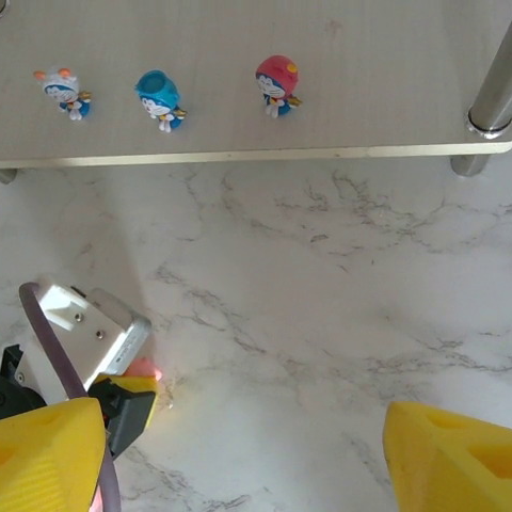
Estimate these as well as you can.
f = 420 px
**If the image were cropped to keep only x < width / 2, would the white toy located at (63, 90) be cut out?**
No

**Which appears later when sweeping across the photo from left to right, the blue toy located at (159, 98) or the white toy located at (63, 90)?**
The blue toy

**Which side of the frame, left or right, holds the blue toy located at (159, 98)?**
Left

